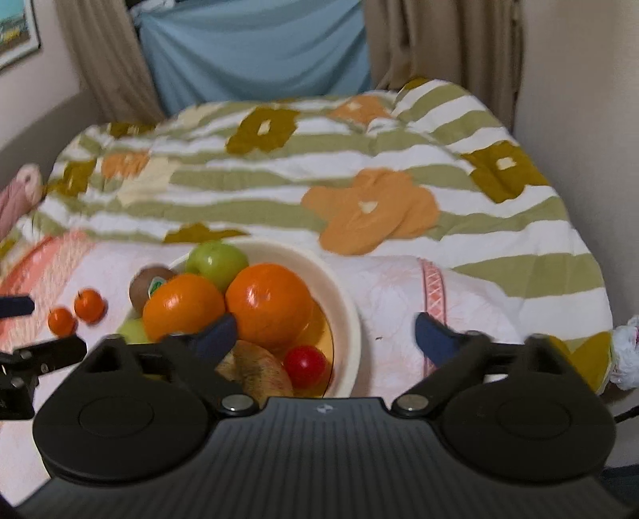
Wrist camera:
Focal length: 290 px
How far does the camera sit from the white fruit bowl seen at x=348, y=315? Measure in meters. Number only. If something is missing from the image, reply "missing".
0.193
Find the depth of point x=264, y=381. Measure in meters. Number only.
0.138
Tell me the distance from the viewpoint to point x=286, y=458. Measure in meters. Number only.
0.042
